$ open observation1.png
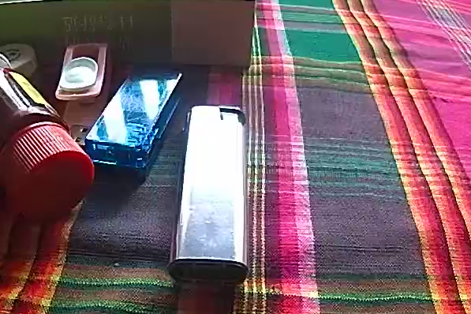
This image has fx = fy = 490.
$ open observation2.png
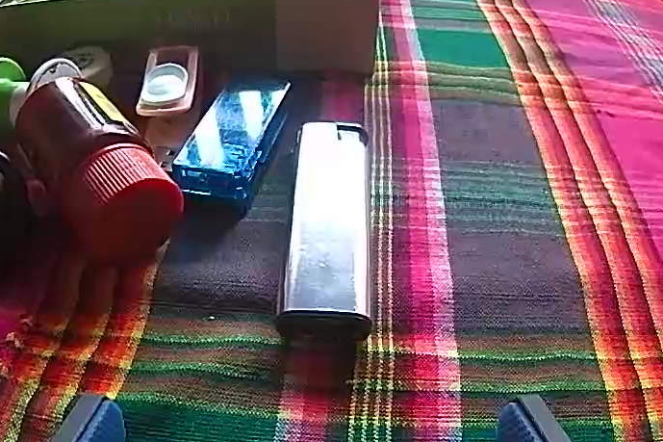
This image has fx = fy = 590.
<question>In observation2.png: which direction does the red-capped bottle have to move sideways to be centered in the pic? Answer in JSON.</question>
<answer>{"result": "right"}</answer>
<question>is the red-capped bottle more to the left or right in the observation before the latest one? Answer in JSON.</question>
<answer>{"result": "left"}</answer>
